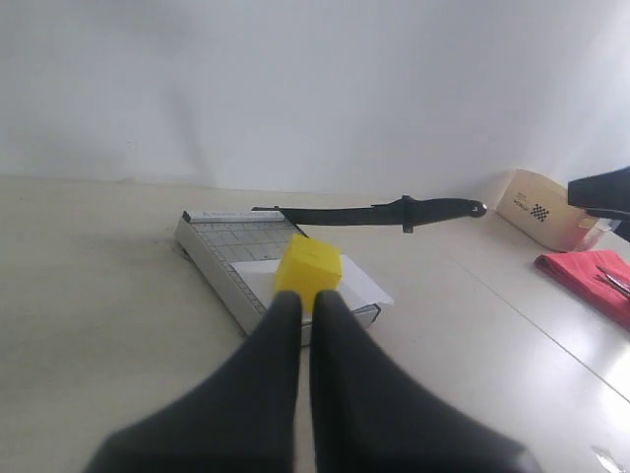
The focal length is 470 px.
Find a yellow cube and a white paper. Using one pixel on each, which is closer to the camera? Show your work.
Yellow cube: at (309, 270), depth ≈ 52.0 cm
White paper: at (359, 291), depth ≈ 62.7 cm
Compare the depths: 52.0 < 62.7
Answer: yellow cube
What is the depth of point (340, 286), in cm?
61.9
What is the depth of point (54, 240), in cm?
54.0
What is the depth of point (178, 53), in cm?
63.5
